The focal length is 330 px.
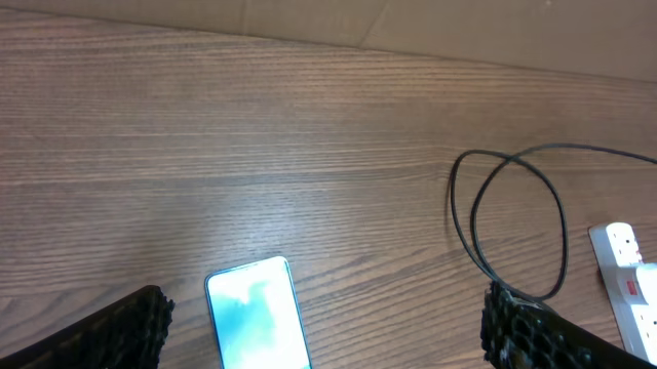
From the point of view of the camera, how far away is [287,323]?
1.000ft

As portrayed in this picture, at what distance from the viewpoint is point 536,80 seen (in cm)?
52.4

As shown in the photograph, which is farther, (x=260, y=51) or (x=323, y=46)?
(x=323, y=46)

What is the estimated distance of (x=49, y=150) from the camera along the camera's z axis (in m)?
0.285

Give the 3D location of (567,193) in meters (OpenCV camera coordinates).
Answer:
(0.348, 0.012, 0.484)

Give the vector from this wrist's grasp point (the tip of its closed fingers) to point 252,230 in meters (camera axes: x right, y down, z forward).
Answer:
(-0.074, 0.010, 0.229)

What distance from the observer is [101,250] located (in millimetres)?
280

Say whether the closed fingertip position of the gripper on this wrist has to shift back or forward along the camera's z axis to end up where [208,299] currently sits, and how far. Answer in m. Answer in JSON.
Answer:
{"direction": "forward", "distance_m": 0.197}

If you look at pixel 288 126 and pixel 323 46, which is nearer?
pixel 288 126

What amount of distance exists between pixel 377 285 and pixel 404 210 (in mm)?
91

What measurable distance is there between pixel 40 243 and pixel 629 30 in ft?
2.392

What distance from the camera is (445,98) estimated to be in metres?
0.450

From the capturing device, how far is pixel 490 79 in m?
0.489

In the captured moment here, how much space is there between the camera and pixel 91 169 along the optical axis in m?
0.292

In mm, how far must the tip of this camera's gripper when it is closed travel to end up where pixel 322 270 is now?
248

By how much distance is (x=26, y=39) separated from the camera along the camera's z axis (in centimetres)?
30.1

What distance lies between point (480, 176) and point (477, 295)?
150mm

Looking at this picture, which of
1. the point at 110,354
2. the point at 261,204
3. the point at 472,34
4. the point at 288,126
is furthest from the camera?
the point at 472,34

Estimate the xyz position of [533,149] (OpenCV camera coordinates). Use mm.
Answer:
(297, -52, 482)

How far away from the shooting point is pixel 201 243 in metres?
0.307

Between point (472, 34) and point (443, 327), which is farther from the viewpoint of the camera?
point (472, 34)

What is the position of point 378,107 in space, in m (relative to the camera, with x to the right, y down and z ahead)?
(0.060, -0.096, 0.410)

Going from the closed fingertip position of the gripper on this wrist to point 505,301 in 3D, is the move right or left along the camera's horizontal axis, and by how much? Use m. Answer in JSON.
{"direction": "right", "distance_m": 0.047}

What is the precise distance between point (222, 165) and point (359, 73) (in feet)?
0.672

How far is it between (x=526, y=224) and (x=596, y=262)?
13.3cm

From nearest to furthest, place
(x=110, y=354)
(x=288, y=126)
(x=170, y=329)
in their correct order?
(x=110, y=354)
(x=170, y=329)
(x=288, y=126)

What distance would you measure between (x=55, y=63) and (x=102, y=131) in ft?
0.253
